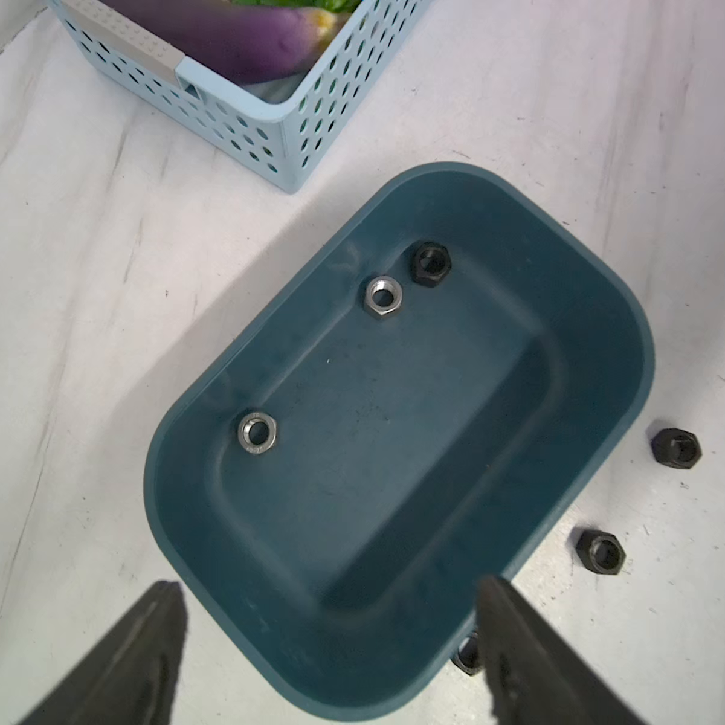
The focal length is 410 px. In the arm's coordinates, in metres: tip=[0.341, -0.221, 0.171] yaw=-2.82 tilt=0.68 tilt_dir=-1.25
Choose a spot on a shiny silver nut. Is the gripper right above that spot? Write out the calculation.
Shiny silver nut: pixel (385, 293)
Spot straight below the gripper: (313, 510)
Error right in the image ≈ 0.048 m
Error up in the image ≈ 0.126 m
Image right, in the arm's axes = (cos(yaw), sin(yaw)) = (cos(-2.82), sin(-2.82)) = (-0.949, -0.316)
Image up, in the arm's axes = (-sin(yaw), cos(yaw)) = (0.316, -0.949)
Move = error right × image right + error up × image up = 0.048 × (-0.949, -0.316) + 0.126 × (0.316, -0.949) = (-0.006, -0.135) m
Target = tip + move = (0.341, -0.221) + (-0.006, -0.135) = (0.335, -0.356) m
Distance to move = √((-0.006)² + (-0.135)²) = 0.135 m
Lined up (within 0.02 m)? 0.135 ≥ 0.02, so no
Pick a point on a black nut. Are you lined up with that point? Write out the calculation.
Black nut: pixel (675, 444)
Spot straight below the gripper: (313, 510)
Error right in the image ≈ 0.219 m
Error up in the image ≈ 0.035 m
Image right, in the arm's axes = (cos(yaw), sin(yaw)) = (cos(-2.82), sin(-2.82)) = (-0.949, -0.316)
Image up, in the arm's axes = (-sin(yaw), cos(yaw)) = (0.316, -0.949)
Move = error right × image right + error up × image up = 0.219 × (-0.949, -0.316) + 0.035 × (0.316, -0.949) = (-0.197, -0.102) m
Target = tip + move = (0.341, -0.221) + (-0.197, -0.102) = (0.144, -0.323) m
Distance to move = √((-0.197)² + (-0.102)²) = 0.222 m
Lined up (within 0.02 m)? 0.222 ≥ 0.02, so no
